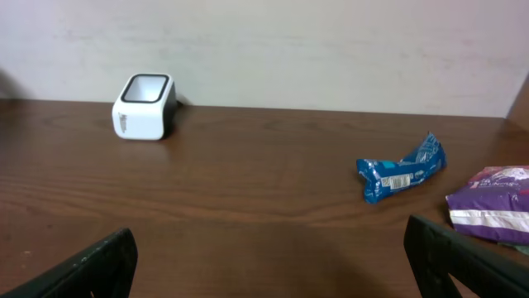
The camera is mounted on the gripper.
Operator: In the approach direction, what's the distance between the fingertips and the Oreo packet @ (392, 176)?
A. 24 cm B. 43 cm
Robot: A. 24 cm
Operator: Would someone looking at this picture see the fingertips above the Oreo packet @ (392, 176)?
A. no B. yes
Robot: A. no
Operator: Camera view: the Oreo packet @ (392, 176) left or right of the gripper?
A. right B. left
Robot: A. right
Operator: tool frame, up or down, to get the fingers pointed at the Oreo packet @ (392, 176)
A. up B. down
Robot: B. down
